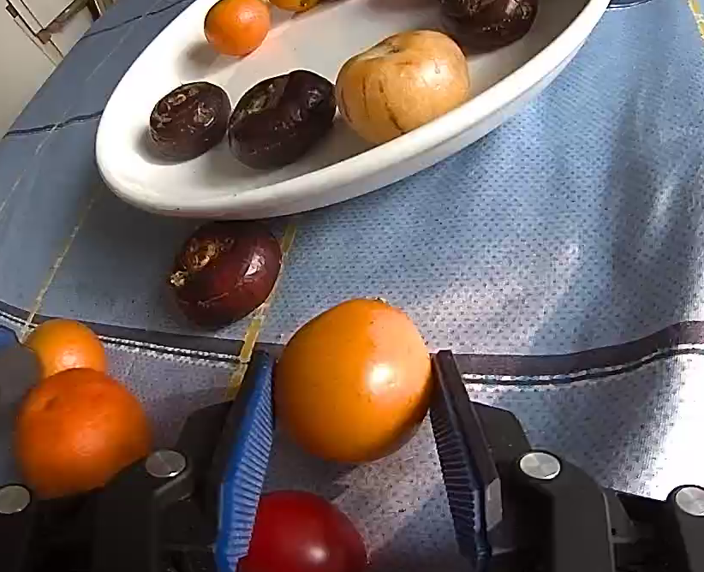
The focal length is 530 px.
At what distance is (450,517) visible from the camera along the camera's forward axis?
11.4cm

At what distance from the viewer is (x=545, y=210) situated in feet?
0.49

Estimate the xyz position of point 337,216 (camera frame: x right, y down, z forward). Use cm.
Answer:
(-0.5, -2.4, 18.4)

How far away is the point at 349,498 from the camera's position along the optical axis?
127mm

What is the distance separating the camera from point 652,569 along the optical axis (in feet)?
0.21

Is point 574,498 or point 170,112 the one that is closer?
point 574,498

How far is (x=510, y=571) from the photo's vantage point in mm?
70

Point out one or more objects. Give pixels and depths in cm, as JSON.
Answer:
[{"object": "orange fruit", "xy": [354, 379], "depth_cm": 10.6}, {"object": "white oval plate", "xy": [575, 26], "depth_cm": 12.9}, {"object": "dark brown fruit", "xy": [228, 272], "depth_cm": 16.4}, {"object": "red fruit", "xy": [301, 549], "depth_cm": 10.1}]

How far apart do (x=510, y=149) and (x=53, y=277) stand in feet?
0.78

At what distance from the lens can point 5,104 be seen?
111.0 centimetres

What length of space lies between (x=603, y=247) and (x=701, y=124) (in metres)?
0.06

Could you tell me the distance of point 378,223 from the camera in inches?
6.82

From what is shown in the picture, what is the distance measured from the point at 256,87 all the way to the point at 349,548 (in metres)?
0.17

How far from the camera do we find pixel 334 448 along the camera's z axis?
10.9 centimetres

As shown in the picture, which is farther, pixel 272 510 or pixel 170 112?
pixel 170 112

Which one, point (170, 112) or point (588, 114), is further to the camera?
point (170, 112)

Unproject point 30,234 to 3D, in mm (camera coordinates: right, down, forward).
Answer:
(-212, -29, 301)
